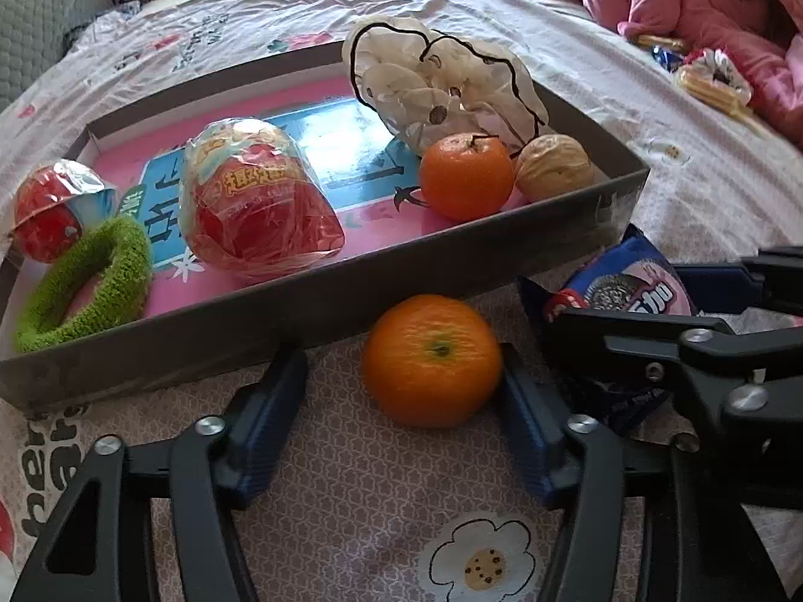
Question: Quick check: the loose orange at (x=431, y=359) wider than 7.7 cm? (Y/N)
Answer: N

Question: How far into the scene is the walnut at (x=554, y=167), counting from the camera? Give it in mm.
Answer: 135 mm

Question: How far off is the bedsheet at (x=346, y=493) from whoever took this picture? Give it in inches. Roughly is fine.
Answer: 4 in

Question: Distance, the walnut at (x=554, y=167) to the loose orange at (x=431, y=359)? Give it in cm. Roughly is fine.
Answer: 9 cm

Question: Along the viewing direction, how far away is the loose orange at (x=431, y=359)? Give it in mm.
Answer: 91 mm

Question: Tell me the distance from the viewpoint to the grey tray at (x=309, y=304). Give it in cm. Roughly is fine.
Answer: 10 cm

